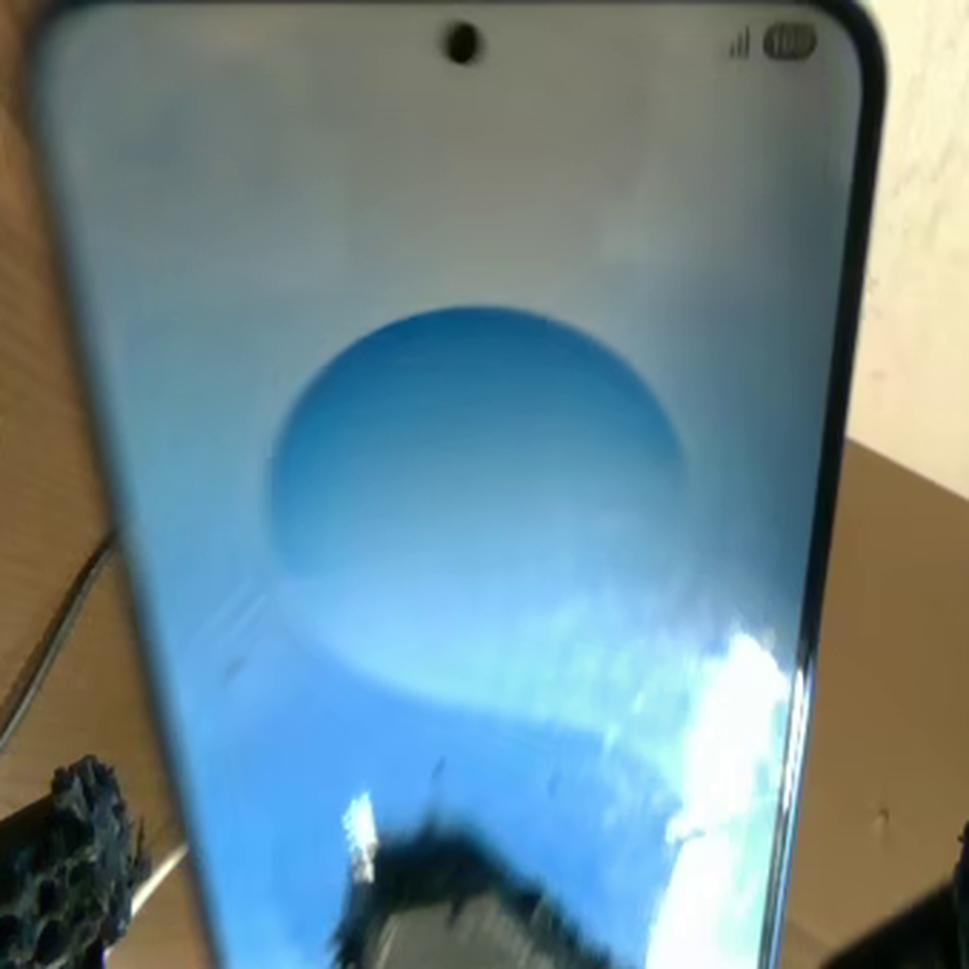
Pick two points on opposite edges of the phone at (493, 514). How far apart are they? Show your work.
Real size ≈ 7.4 cm
Endpoints: (118, 514), (830, 514)
Size in pixels = 830 - 118 = 712 px
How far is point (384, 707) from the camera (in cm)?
10.4
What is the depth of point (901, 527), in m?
0.869
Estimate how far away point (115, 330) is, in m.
0.086
